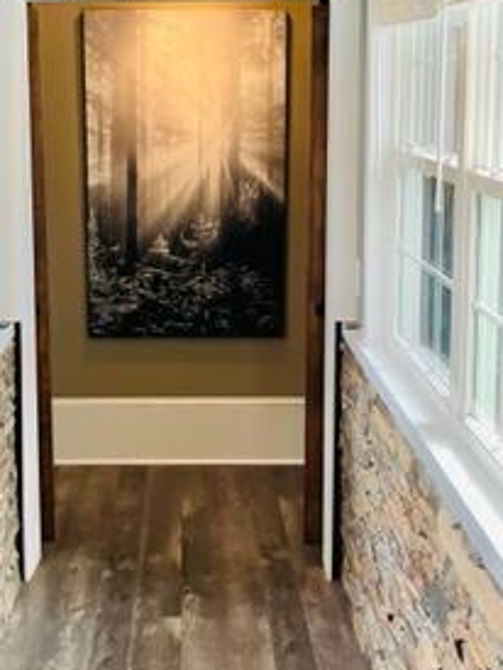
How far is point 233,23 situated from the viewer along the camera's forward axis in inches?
204

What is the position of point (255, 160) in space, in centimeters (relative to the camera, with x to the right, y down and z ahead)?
(2, -86, 532)

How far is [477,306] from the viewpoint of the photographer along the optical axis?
8.84 ft

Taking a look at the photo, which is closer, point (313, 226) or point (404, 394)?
point (404, 394)

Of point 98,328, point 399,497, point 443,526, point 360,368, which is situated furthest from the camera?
point 98,328

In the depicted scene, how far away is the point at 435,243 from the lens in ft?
10.5

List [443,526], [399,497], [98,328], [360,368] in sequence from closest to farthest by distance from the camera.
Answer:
[443,526] → [399,497] → [360,368] → [98,328]

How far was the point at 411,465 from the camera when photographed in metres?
3.02

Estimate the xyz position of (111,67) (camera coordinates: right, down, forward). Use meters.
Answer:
(-0.68, -1.30, 5.18)

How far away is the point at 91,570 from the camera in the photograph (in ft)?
14.4

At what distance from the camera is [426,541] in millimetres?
2843

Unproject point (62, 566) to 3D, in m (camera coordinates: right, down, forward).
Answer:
(-0.77, 0.94, 4.44)

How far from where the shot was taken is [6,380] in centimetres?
397

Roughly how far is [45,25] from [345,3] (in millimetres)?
1818

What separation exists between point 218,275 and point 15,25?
1.84 m

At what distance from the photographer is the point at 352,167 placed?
410 cm

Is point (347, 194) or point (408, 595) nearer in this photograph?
point (408, 595)

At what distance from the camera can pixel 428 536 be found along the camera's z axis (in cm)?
282

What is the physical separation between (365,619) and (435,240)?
1.37m

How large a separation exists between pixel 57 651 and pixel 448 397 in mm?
1709

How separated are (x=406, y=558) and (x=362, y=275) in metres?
1.30

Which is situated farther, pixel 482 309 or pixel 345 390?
pixel 345 390

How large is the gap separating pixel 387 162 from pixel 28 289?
1460 millimetres
